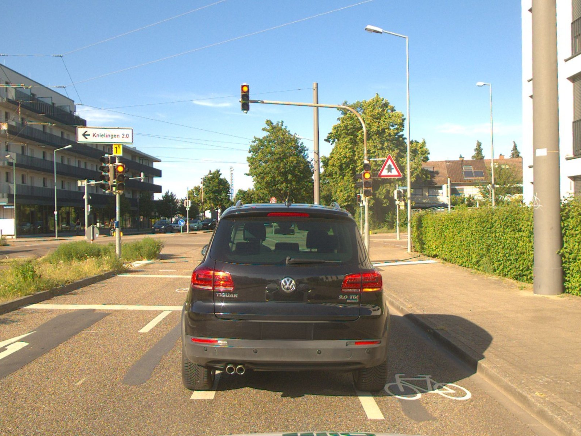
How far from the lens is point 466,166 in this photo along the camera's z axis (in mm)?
74856

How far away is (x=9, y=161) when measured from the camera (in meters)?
59.4

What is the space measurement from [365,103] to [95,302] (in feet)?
146

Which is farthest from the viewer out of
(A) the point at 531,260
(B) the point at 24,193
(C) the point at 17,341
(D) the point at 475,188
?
(D) the point at 475,188

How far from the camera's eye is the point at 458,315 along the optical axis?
8793mm

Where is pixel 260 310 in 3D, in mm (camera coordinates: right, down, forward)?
(-234, 688, 4603)

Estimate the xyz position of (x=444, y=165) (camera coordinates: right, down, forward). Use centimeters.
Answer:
(1995, -649, 7582)

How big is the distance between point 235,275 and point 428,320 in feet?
15.2

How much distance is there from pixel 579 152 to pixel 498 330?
39.6 ft

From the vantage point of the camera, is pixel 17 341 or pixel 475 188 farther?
pixel 475 188

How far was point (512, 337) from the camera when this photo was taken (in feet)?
23.3

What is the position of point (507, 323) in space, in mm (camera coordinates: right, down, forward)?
(2994, 1381, 8061)

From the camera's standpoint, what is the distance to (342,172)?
166 feet

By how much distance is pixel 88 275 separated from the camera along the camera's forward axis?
14157 millimetres

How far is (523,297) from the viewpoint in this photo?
10.4 metres

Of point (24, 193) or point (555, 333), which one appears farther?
point (24, 193)

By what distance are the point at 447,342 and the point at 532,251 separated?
5.64 meters

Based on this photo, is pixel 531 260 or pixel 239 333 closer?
pixel 239 333

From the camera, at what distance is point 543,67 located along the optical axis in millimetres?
10746

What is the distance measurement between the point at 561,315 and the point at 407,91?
1623 centimetres

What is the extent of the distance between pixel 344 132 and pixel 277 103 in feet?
109

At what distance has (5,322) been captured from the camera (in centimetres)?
870

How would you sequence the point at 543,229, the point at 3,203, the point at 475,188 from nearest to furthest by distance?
the point at 543,229 < the point at 3,203 < the point at 475,188
